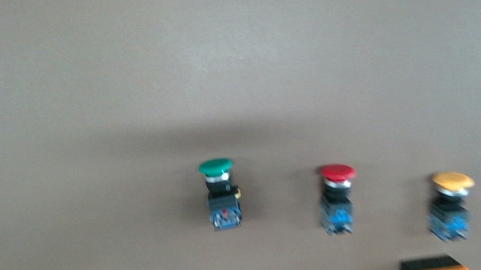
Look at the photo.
Operator: If this photo were printed on thin paper and viewed from the back against a light, which side would the red-capped button near (337, 196) be on, right or left?
Robot: left
Operator: From the middle of the image, which direction, right or left, should a sideways sweep go so that it meets the red-capped button near (337, 196) on its way to the border?
Robot: right
